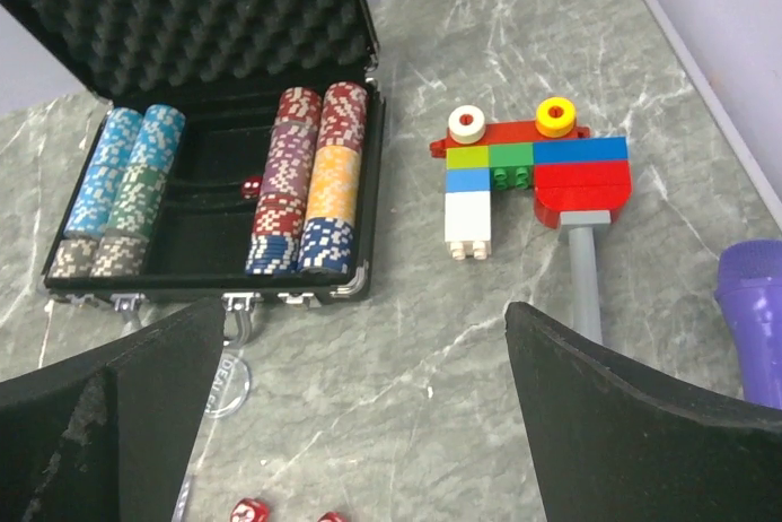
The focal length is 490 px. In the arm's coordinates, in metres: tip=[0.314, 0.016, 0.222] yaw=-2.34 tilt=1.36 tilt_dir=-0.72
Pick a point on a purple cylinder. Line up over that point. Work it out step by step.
Purple cylinder: at (767, 319)
Spot straight below the gripper: (448, 417)
Error right in the image ≈ 0.193 m
Error up in the image ≈ 0.042 m
Image right, in the arm's axes = (cos(yaw), sin(yaw)) = (cos(-2.34), sin(-2.34)) = (-0.696, -0.718)
Image up, in the arm's axes = (-sin(yaw), cos(yaw)) = (0.718, -0.696)
Move = error right * image right + error up * image up = 0.193 * (-0.696, -0.718) + 0.042 * (0.718, -0.696) = (-0.104, -0.168) m
New position = tip + move = (0.314, 0.016) + (-0.104, -0.168) = (0.210, -0.152) m
Length of the move = sqrt((-0.104)^2 + (-0.168)^2) = 0.198 m
Lined up already (within 0.02 m)? 0.198 >= 0.02, so no
